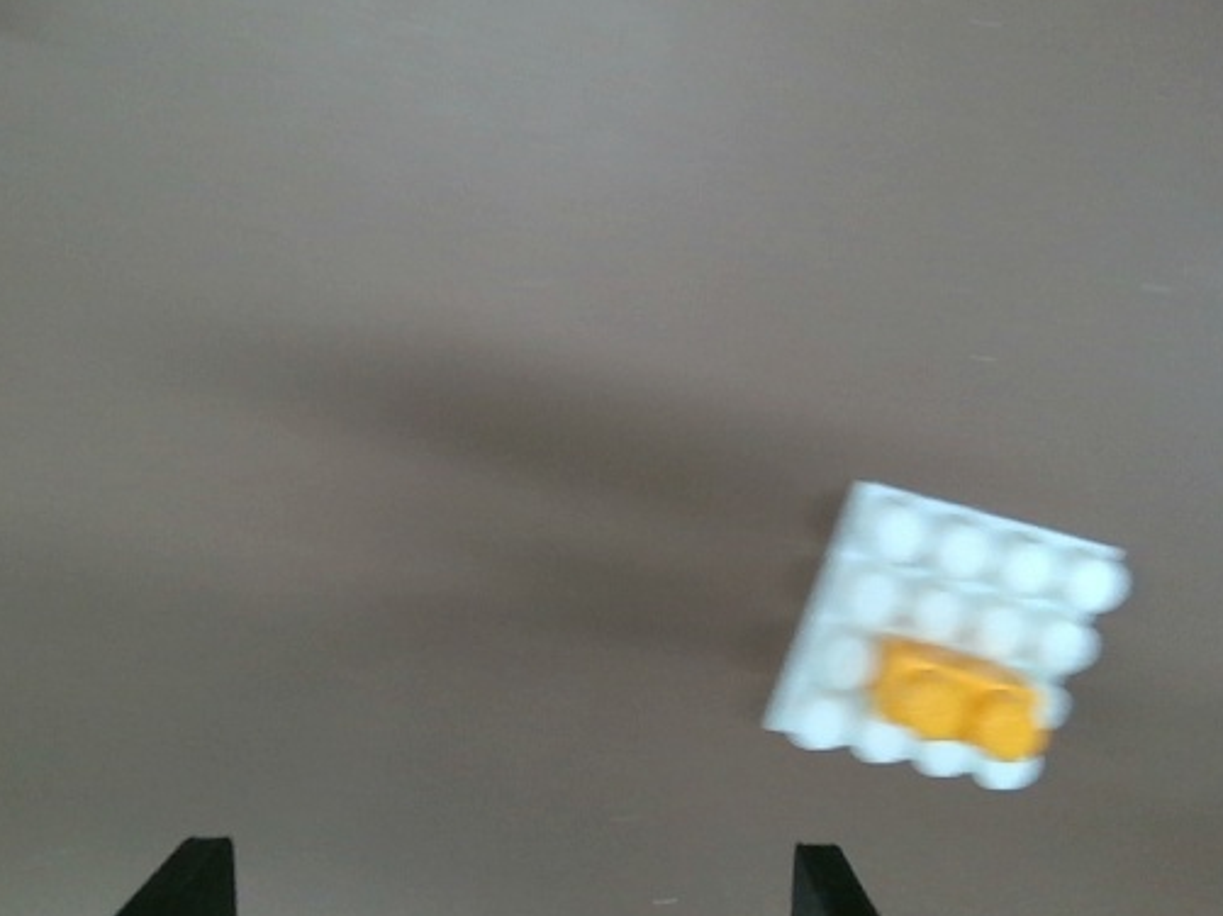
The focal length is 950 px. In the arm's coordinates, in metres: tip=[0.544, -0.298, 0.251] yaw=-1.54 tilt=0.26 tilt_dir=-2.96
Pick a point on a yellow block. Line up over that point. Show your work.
Yellow block: pixel (951, 695)
Where the gripper would land: (526, 449)
Offset right in the picture ≈ 0.175 m
Offset up in the picture ≈ -0.098 m
Picture right, in the arm's axes = (cos(yaw), sin(yaw)) = (cos(-1.54), sin(-1.54)) = (0.031, -1.000)
Picture up, in the arm's axes = (-sin(yaw), cos(yaw)) = (1.000, 0.031)
Move = offset right * picture right + offset up * picture up = 0.175 * (0.031, -1.000) + (-0.098) * (1.000, 0.031) = (-0.093, -0.178) m
New position = tip + move = (0.544, -0.298) + (-0.093, -0.178) = (0.451, -0.476) m
Distance to move = sqrt((-0.093)^2 + (-0.178)^2) = 0.201 m
Already lined up (within 0.02 m)? 0.201 >= 0.02, so no
